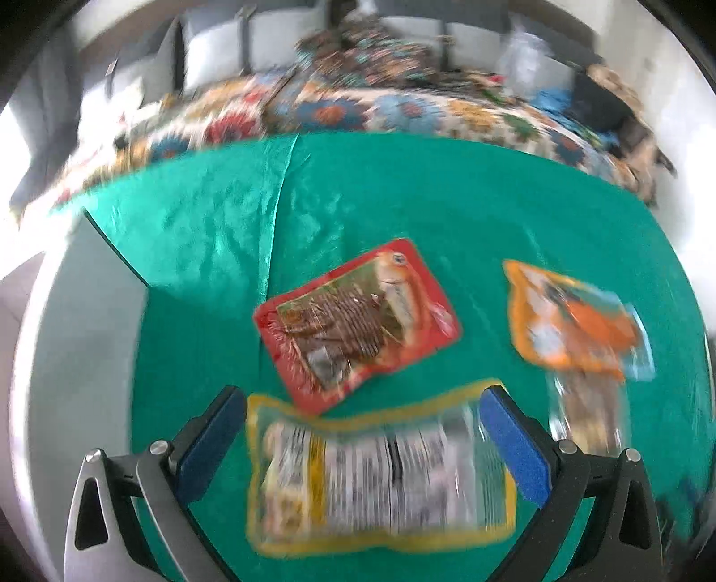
depth to the green cloth at (227, 229): 0.214 m
the plastic bag at (376, 314) span: 0.115 m
camera-to-plastic bag at (376, 314) distance: 0.168 m
width of the plastic bag at (376, 314) in scene: 0.071 m
